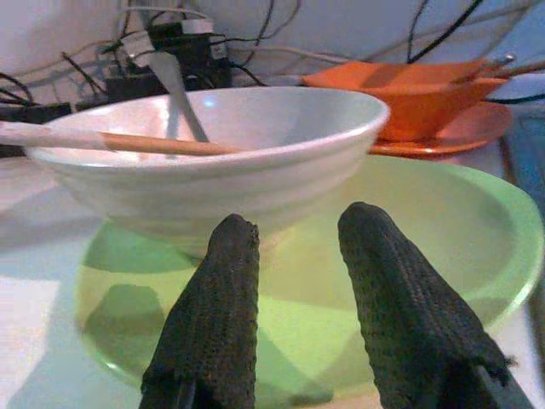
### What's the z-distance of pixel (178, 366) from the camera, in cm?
The depth is 5.6 cm.

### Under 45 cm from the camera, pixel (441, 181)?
Yes

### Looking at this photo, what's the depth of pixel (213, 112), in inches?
I'd estimate 8.8 in.

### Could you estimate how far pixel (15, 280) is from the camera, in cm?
I'd say 18.0 cm.

